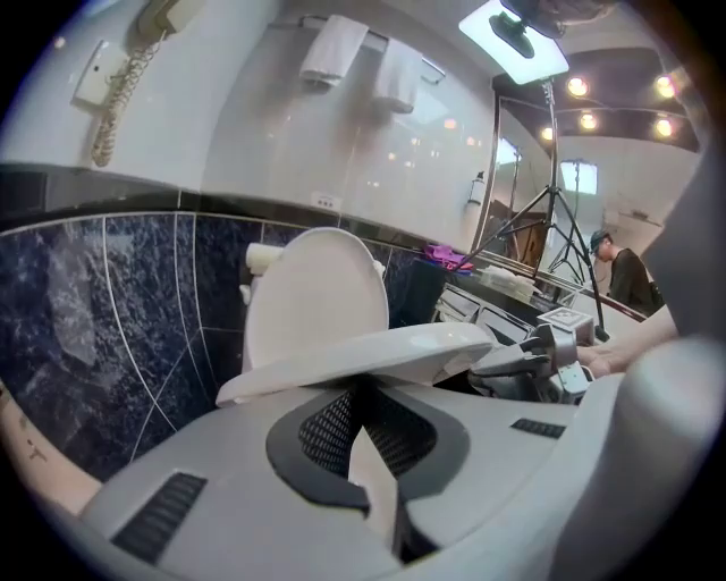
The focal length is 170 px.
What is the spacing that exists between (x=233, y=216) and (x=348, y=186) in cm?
38.0

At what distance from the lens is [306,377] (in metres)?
0.084

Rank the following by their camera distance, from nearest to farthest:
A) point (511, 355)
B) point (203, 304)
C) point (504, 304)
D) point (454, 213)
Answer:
1. point (511, 355)
2. point (504, 304)
3. point (203, 304)
4. point (454, 213)

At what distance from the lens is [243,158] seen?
383 mm

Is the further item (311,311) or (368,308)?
(368,308)

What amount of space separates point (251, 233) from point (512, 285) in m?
0.985

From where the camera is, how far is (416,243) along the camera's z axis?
67.9 cm

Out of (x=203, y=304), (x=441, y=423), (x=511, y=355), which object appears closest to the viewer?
(x=441, y=423)

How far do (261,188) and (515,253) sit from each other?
1.144m

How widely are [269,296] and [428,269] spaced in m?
0.553

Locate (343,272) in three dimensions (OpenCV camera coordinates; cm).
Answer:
(-3.7, -3.5, 41.2)

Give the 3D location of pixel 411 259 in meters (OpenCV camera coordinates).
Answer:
(0.222, -0.118, 0.699)

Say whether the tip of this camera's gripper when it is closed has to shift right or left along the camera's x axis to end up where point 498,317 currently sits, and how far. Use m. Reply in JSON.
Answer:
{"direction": "right", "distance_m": 0.359}

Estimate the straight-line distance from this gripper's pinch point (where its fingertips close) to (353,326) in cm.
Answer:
33.0

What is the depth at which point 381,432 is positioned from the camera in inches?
3.27

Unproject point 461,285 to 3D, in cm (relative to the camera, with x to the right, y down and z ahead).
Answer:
(32.4, -0.6, 49.5)

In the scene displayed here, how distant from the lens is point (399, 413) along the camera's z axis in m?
0.069

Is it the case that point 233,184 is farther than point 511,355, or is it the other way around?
point 233,184

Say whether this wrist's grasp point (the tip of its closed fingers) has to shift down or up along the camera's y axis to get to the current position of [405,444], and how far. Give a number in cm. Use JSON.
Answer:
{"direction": "down", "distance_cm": 2.3}

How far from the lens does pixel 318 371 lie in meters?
0.085

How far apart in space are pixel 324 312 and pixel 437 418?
369mm

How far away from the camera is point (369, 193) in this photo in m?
0.549

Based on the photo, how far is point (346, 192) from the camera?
52.5 centimetres

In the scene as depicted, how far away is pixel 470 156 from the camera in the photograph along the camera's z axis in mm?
609

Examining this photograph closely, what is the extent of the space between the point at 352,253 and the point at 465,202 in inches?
26.54

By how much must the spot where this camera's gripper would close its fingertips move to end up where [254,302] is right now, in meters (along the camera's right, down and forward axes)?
(-0.230, -0.021, 0.224)

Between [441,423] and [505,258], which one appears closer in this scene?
[441,423]
